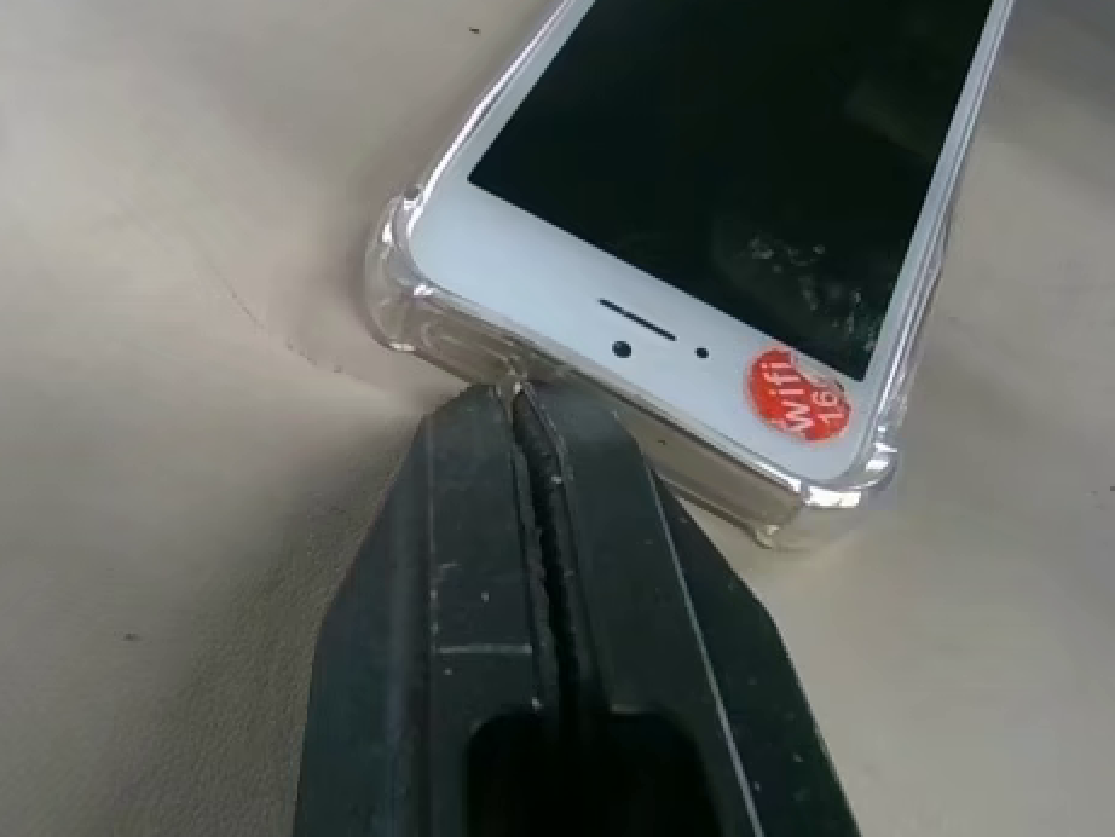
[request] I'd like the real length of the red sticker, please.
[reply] 0.012 m
